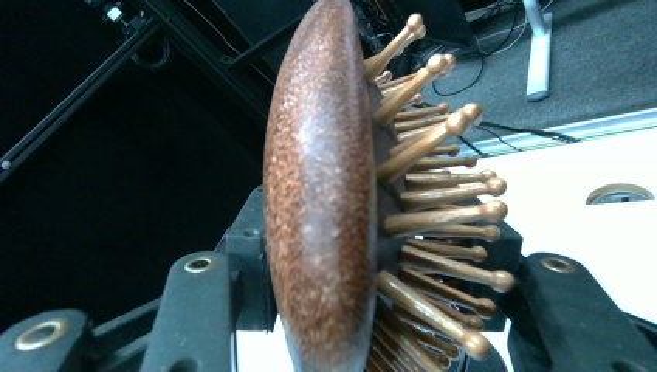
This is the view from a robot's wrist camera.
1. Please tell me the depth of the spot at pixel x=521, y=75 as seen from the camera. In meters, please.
Close to 1.354 m.
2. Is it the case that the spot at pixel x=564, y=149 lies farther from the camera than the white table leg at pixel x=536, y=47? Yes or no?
No.
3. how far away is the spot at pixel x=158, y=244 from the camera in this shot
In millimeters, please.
Somewhere near 1217 mm.
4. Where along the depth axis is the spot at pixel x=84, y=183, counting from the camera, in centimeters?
About 104.3 cm from the camera.
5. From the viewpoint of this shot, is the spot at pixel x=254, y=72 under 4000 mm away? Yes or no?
Yes.
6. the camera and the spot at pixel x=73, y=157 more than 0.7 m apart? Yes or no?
Yes.
